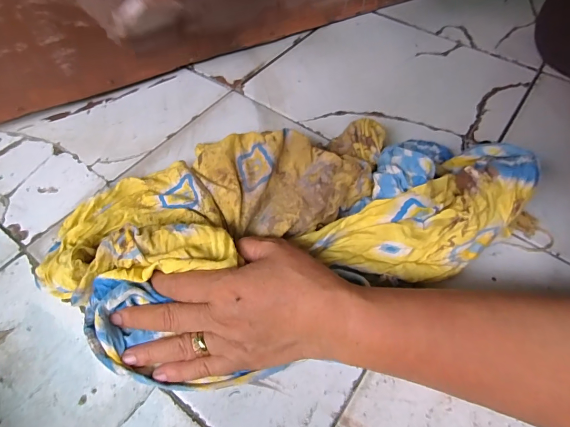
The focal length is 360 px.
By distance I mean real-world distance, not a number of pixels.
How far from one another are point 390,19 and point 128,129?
45.6 cm

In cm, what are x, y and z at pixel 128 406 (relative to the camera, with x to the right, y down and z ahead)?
(-11.5, 14.1, 25.5)

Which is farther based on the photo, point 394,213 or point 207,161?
point 207,161

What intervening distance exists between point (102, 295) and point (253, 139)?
20.0 centimetres

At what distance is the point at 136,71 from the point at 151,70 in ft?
0.068

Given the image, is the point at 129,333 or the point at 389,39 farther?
the point at 389,39

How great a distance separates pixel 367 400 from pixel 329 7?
52.6cm

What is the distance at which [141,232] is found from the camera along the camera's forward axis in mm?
277

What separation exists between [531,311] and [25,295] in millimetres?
385

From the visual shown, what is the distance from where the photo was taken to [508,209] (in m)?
0.322

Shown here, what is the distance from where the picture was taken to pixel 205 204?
328 millimetres

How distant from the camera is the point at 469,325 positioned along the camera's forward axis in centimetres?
23.8

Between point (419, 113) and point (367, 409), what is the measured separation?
1.144 feet

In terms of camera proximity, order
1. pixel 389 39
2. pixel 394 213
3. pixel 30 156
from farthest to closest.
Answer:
pixel 389 39
pixel 30 156
pixel 394 213

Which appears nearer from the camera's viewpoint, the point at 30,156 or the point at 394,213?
the point at 394,213

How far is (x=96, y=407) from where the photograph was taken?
0.252 metres

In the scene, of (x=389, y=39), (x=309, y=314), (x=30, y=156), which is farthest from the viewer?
(x=389, y=39)

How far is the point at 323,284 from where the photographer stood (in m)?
0.251

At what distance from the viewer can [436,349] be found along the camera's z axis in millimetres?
236

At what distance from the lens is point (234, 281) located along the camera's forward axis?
25.6 cm

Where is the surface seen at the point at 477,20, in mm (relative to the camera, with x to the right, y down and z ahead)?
(308, -312, 615)

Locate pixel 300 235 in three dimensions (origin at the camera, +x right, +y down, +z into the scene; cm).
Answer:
(1.2, 2.0, 31.8)

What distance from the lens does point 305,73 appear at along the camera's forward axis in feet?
1.632
